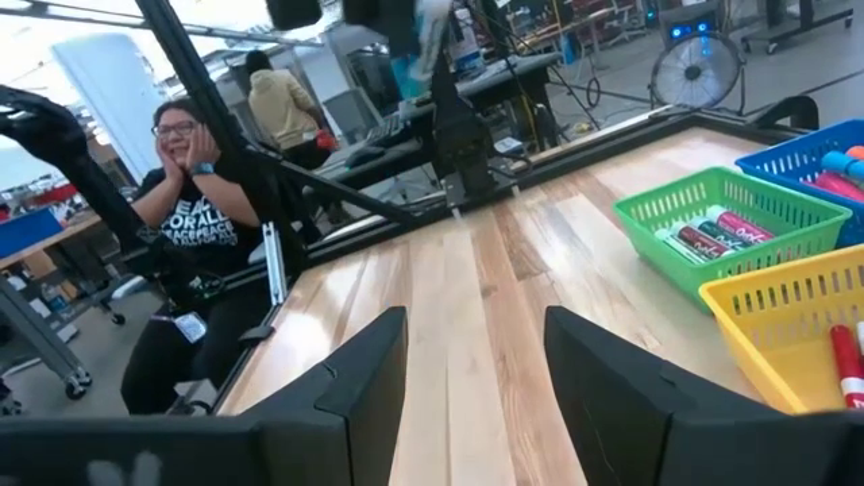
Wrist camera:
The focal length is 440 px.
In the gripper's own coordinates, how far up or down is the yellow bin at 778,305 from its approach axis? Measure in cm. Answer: Down: 7.8 centimetres.
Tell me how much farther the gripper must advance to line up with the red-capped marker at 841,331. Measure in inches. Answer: 5.4 inches.
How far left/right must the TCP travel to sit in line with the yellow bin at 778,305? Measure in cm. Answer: Right: 21.0 centimetres.
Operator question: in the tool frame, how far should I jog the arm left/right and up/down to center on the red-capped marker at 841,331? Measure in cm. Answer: Right: 24.2 centimetres, down: 8.9 centimetres.
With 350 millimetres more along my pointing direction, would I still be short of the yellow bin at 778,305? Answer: No.
